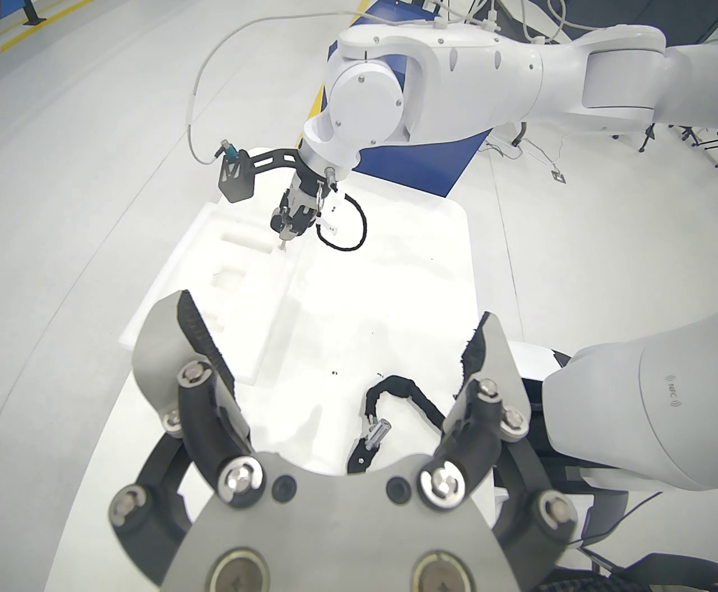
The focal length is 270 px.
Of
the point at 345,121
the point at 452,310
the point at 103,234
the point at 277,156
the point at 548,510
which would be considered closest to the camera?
the point at 548,510

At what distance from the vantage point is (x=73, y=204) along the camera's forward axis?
1172mm

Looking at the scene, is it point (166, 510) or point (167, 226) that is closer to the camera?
point (166, 510)

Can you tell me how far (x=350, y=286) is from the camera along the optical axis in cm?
54.3

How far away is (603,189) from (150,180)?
3521 millimetres

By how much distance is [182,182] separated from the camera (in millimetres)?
1345

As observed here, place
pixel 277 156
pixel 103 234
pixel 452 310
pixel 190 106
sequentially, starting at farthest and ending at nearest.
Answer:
pixel 190 106
pixel 103 234
pixel 452 310
pixel 277 156

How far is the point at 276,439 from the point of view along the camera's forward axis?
39.2 cm

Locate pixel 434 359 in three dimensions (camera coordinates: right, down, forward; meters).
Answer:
(0.172, 0.111, 0.506)

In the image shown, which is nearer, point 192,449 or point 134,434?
point 192,449

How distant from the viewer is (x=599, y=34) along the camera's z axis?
0.22 metres

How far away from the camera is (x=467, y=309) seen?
578 mm

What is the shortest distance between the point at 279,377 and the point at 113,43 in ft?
9.82

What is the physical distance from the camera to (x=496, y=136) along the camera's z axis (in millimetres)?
2294

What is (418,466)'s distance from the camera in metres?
0.06

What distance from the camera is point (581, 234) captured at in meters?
1.90

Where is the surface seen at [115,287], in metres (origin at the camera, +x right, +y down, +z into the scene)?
(-0.927, -0.054, 1.052)

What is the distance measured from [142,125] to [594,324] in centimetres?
290.2

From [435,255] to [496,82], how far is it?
409mm

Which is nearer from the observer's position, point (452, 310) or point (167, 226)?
point (452, 310)

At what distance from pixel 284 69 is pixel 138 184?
5.005 ft

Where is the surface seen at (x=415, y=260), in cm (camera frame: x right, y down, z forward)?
(16.6, -9.2, 61.3)

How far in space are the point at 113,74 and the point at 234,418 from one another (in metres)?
2.67
